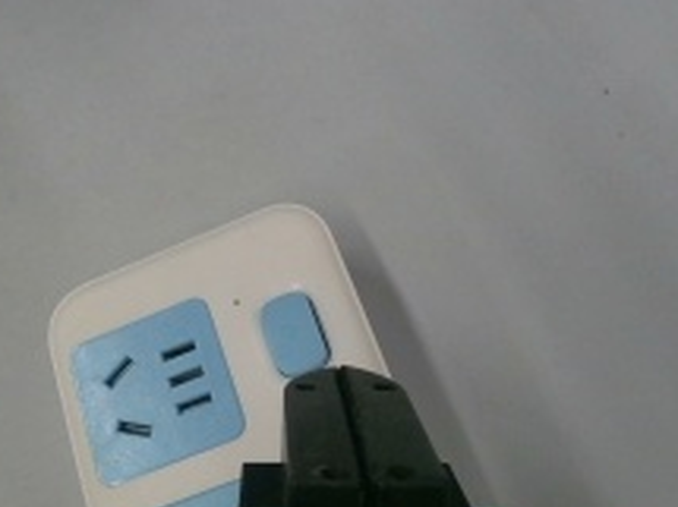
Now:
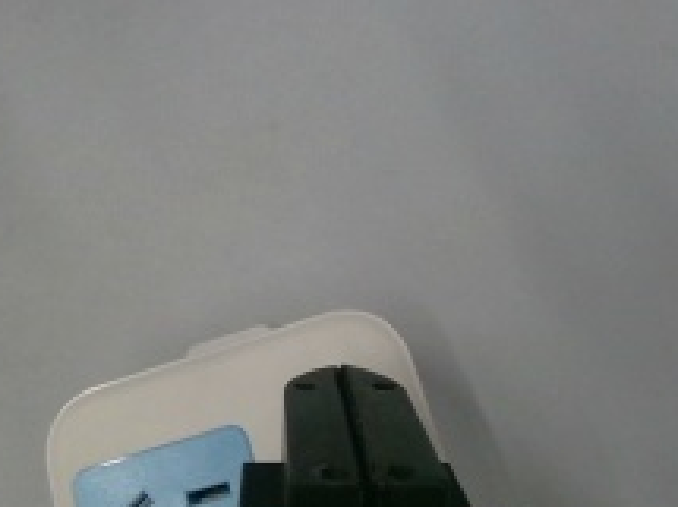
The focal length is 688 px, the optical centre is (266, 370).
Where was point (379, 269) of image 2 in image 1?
[315, 193]
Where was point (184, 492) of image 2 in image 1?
[158, 352]
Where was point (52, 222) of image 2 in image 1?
[47, 185]
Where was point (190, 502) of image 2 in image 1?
[164, 359]
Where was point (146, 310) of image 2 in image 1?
[128, 246]
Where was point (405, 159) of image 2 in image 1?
[331, 107]
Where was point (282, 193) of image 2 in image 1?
[234, 144]
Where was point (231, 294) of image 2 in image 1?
[197, 226]
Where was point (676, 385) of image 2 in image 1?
[557, 257]
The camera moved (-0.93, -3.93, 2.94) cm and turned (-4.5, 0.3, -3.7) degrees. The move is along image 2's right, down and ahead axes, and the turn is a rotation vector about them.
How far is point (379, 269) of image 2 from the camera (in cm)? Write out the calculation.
Match in image 1: (315, 193)
Lens distortion: small
Corrected for the turn = (315, 193) rotated by (4.5, -0.3, 3.7) degrees = (326, 138)
Disparity in y = 138 − 269 = -131 px
Pixels from centre = 138 − 370 = -232 px
Depth = (focal length × move down − pixels from centre × move ahead) / disparity = (688 × (-3.93) − (-232) × 2.94) / (-131) = (-2703.84 − (-682.08)) / (-131) = -2021.76 / (-131) = 15.4 cm
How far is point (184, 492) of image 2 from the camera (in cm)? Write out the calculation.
Match in image 1: (158, 352)
Lens distortion: small
Corrected for the turn = (158, 352) rotated by (4.5, -0.3, 3.7) degrees = (157, 291)
Disparity in y = 291 − 492 = -201 px
Pixels from centre = 291 − 370 = -79 px
Depth = (focal length × move down − pixels from centre × move ahead) / disparity = (688 × (-3.93) − (-79) × 2.94) / (-201) = (-2703.84 − (-232.26)) / (-201) = -2471.58 / (-201) = 12.3 cm
